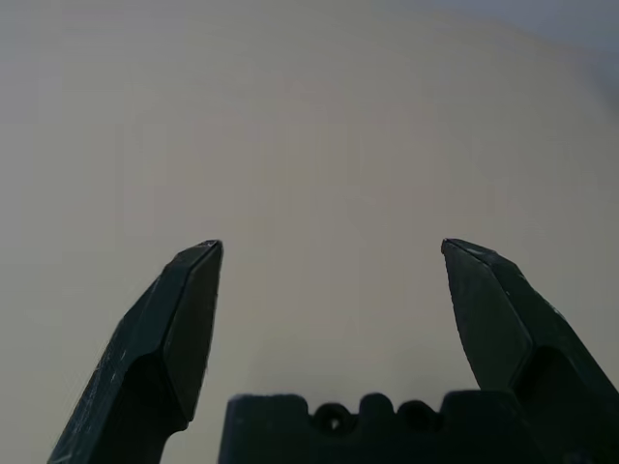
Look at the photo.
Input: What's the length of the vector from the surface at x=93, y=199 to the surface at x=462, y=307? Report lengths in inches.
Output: Close to 10.8 inches.
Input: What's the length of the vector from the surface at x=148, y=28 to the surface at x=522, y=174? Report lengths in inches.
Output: Close to 18.4 inches.
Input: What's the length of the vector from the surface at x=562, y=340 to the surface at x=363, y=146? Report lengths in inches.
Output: Close to 13.1 inches.
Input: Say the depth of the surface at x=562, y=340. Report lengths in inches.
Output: The surface at x=562, y=340 sits about 3.0 inches away.
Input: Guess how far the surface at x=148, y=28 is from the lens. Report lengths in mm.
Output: Close to 466 millimetres.
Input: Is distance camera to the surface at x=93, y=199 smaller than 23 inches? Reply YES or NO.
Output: YES
